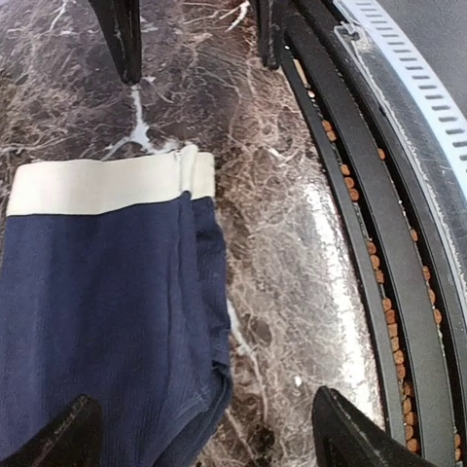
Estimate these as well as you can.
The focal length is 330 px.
Would taping a card over the right half of the image leave the navy cloth at [101, 321] mostly uncovered? yes
If the gripper is at the image centre, which way, right or left, must it move in the image to get away from the navy cloth at [101, 321]? right
